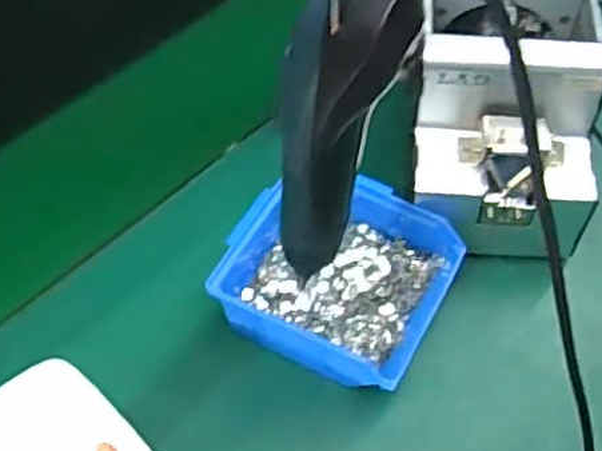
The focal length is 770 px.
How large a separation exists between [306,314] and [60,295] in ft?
0.591

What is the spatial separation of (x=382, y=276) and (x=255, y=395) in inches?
4.87

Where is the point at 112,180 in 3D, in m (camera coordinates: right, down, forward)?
(-0.156, -0.038, 0.674)

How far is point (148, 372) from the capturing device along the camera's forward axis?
56.9 centimetres

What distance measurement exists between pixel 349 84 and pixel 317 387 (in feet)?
1.072

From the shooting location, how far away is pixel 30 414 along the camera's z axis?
33.2cm

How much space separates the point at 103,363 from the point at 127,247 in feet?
0.283

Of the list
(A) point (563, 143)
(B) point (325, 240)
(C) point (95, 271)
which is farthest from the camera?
(C) point (95, 271)

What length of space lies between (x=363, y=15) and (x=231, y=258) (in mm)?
285

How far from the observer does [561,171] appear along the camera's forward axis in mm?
516

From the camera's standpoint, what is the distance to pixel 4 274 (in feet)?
2.132

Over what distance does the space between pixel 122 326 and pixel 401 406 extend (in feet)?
0.687

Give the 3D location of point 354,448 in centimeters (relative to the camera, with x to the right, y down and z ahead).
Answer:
(3.7, 15.2, 52.4)

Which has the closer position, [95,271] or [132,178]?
[95,271]

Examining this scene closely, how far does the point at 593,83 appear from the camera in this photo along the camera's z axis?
0.491 m

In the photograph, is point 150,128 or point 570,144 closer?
point 570,144

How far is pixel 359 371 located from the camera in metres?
0.491

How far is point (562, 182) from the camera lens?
0.512 meters

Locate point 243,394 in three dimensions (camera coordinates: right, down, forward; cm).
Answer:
(-4.0, 12.0, 56.0)

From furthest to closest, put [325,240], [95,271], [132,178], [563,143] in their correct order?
1. [132,178]
2. [95,271]
3. [563,143]
4. [325,240]

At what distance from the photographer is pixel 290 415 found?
1.791ft

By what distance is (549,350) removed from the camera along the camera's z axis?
1.697ft
